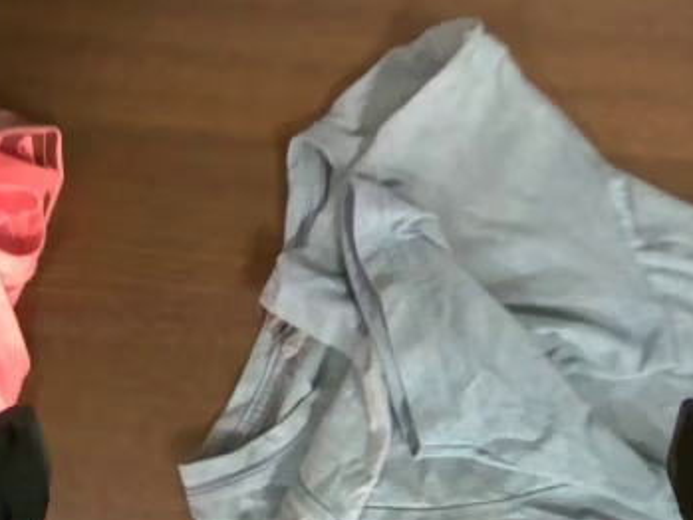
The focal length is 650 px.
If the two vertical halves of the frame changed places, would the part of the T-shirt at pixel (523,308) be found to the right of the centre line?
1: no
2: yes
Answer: 1
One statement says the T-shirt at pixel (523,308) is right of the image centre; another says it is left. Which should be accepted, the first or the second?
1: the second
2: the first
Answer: 2
